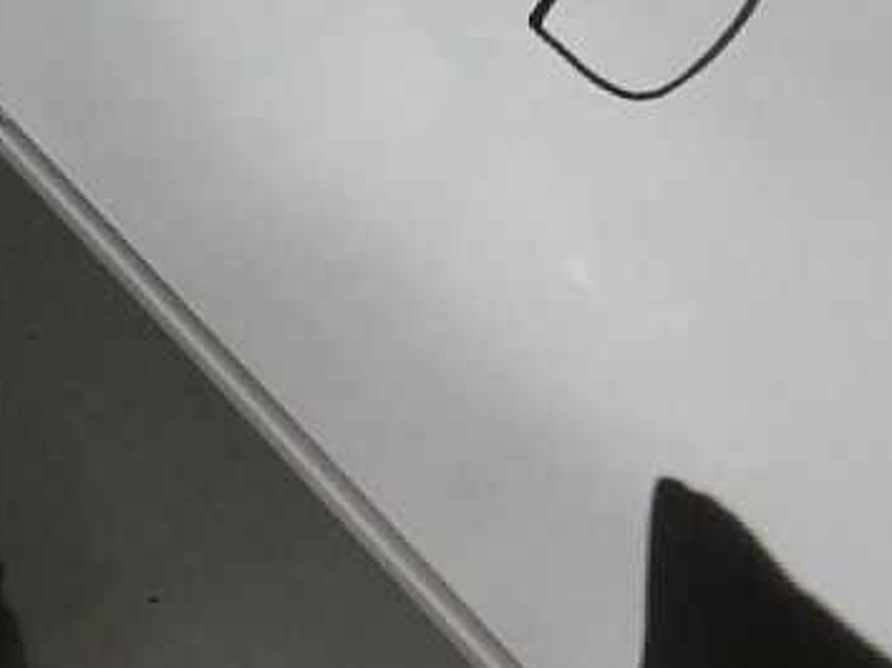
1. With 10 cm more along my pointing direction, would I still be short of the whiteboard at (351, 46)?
Yes
